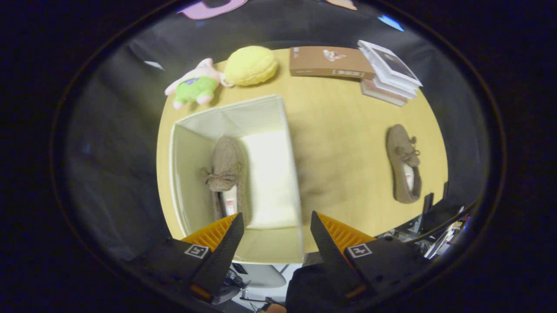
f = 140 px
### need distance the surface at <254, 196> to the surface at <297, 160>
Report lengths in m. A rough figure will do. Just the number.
0.14

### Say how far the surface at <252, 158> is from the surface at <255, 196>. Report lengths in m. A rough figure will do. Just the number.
0.10

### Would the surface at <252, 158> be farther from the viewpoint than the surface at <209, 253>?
yes

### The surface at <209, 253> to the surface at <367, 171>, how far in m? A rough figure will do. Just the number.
0.37

